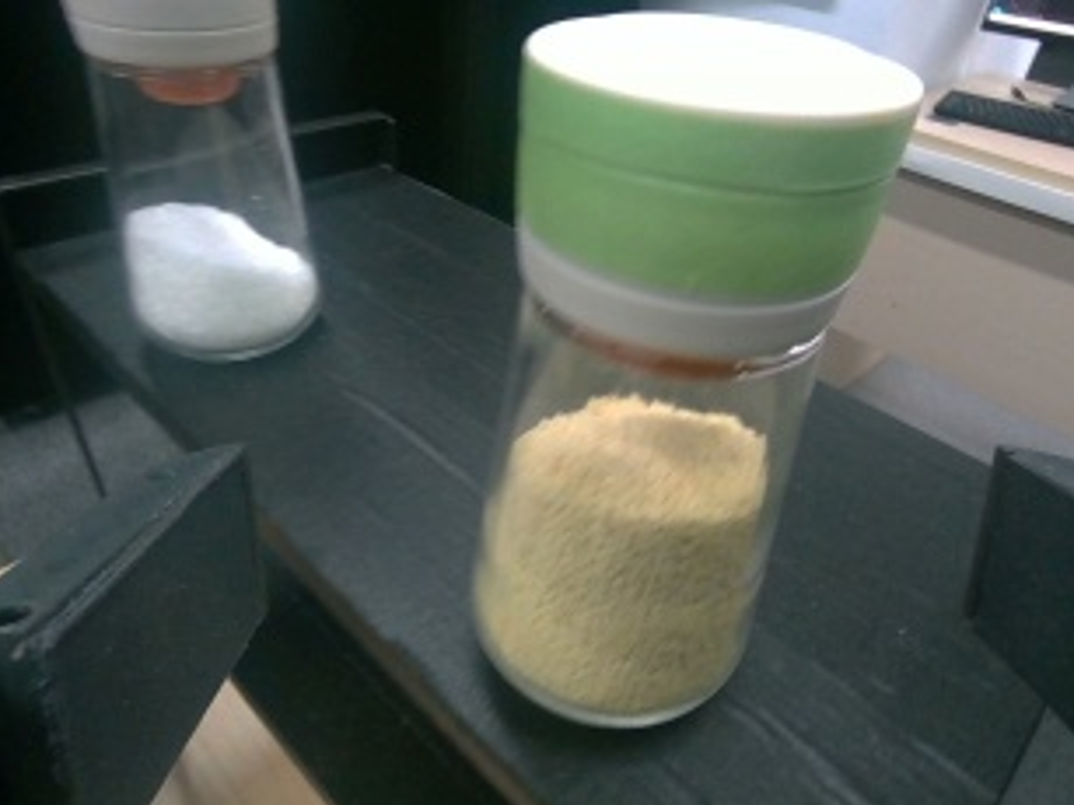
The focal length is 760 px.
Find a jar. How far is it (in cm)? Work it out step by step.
Pixel: (183, 75)
Opposite edges: (109, 187), (292, 158)
Apparent span = √((292 - 109)² + (187 - 158)²) = 185 px
Actual span ≈ 6.2 cm
Depth = focal length · actual span / apparent span = 760 · 6.2 / 185 = 25.5 cm
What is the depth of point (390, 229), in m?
0.40
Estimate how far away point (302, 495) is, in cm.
24.2
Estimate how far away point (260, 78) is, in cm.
25.0
